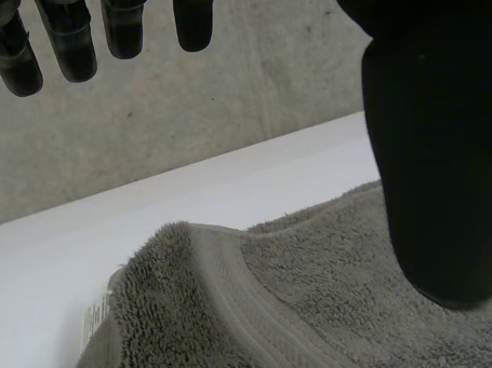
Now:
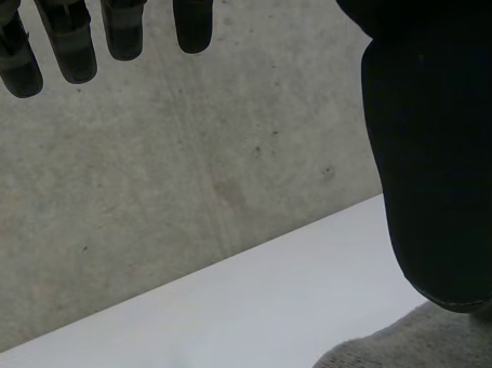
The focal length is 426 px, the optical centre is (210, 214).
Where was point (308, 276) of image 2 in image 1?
[354, 148]
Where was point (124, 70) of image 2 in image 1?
out of view
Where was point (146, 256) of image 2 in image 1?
[188, 129]
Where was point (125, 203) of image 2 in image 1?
[172, 71]
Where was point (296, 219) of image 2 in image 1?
[340, 108]
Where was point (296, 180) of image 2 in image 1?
[344, 67]
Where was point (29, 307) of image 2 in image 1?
[73, 168]
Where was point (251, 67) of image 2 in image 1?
out of view
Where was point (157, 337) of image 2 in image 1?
[201, 193]
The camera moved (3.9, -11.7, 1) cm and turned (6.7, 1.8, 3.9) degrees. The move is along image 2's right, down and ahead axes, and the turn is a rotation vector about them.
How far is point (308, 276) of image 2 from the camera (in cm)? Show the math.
In image 1: (354, 148)
Lens distortion: small
Corrected for the turn = (354, 148) rotated by (-6.7, -1.8, -3.9) degrees = (335, 190)
Shift in y = 190 − 276 = -86 px
Pixels from centre = 190 − 214 = -24 px
Depth = (focal length × move down − pixels from centre × move ahead) ÷ shift = (426 × (-11.7) − (-24) × 1) ÷ (-86) = (-4984.2 − (-24)) ÷ (-86) = -4960.2 ÷ (-86) = 57.7 cm
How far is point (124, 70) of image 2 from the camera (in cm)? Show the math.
In image 1: out of view, so can't triangulate
Depth by eye ≈ 61.3 cm
